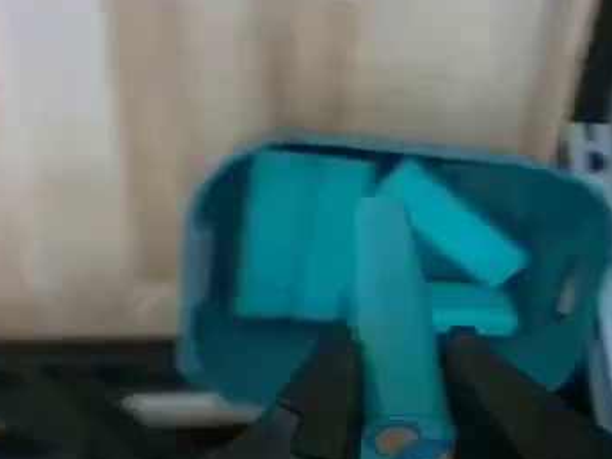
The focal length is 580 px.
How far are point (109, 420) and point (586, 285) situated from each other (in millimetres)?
205

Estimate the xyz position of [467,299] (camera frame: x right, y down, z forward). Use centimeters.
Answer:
(7.2, 3.2, 25.2)

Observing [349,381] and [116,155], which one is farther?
[116,155]

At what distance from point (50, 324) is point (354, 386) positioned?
0.230m

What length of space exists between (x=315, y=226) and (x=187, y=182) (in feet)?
0.188

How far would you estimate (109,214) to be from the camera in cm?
25.3

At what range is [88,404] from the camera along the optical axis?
0.837 feet

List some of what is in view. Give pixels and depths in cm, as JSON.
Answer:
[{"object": "teal bowl", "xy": [258, 347], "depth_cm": 24.5}, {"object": "cyan block", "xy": [383, 312], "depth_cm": 10.6}]

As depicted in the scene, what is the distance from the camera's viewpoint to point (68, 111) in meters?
0.234

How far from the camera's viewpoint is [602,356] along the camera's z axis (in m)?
0.220

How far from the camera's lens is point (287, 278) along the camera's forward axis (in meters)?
0.253

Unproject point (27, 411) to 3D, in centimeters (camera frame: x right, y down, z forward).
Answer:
(-12.4, 8.2, 26.3)

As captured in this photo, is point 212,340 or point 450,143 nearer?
point 212,340

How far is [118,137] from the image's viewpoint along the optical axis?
23.9cm

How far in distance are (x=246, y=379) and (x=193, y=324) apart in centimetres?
3.5

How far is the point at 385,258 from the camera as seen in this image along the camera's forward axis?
122 millimetres

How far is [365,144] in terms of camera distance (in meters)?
0.218
